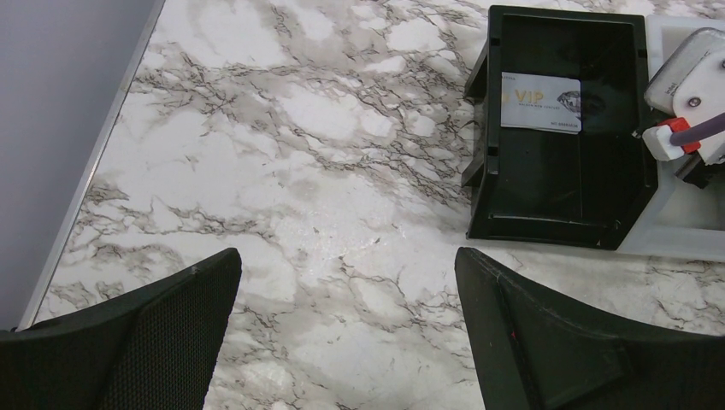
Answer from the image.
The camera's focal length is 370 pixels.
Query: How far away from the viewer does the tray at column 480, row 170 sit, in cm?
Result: about 27.8 cm
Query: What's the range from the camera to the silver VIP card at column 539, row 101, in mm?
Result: about 349 mm
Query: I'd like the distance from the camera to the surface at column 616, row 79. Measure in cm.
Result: about 29.8 cm
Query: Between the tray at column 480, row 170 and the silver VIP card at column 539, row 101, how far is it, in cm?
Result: about 12.9 cm
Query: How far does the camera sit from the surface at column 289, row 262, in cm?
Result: about 32.7 cm
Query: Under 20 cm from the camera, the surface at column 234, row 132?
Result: nope
